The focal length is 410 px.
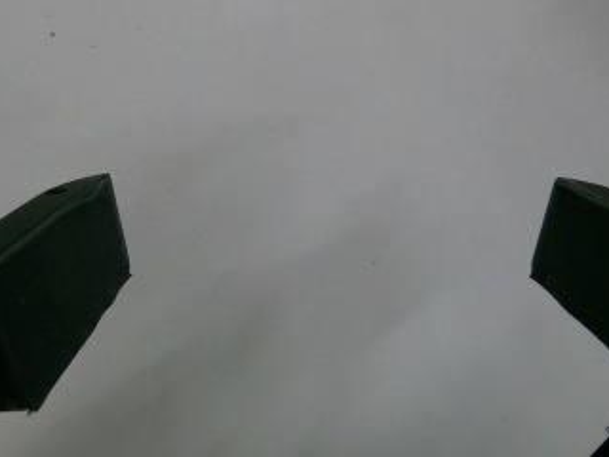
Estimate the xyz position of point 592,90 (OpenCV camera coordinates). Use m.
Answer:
(0.163, -0.078, 0.230)

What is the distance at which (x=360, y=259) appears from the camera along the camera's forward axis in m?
0.166

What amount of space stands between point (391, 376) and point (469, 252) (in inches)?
2.48

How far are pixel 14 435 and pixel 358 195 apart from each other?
147 mm

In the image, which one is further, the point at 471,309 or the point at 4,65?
the point at 4,65

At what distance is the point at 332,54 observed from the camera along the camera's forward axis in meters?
0.215

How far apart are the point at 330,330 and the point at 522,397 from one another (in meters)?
0.075

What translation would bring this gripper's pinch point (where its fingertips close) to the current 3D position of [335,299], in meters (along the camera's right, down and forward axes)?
(0.007, 0.032, 0.050)

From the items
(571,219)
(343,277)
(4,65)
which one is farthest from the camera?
(4,65)

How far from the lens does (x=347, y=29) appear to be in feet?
0.742

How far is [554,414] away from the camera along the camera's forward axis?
148mm

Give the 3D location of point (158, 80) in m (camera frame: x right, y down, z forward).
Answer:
(-0.068, -0.069, 0.193)

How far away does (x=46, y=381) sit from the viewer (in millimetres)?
65

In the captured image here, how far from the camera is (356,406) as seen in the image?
0.141 metres

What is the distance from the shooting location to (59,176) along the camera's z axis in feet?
0.542

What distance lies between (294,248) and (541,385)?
0.106m

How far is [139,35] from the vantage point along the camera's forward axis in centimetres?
20.4

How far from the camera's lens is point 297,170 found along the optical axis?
18.1cm

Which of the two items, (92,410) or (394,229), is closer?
(92,410)

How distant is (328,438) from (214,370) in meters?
0.044

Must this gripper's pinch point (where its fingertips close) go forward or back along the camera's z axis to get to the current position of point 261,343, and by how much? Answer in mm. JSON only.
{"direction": "forward", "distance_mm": 39}

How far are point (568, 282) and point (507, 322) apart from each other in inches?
3.47

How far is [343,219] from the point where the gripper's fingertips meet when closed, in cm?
6.6

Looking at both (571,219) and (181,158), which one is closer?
(571,219)

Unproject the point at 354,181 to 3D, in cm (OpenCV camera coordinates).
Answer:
(2.2, -2.0, 18.2)

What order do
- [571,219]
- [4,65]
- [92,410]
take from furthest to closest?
[4,65] → [92,410] → [571,219]

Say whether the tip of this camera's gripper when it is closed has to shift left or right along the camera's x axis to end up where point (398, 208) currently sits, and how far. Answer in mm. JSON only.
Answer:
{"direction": "right", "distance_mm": 35}
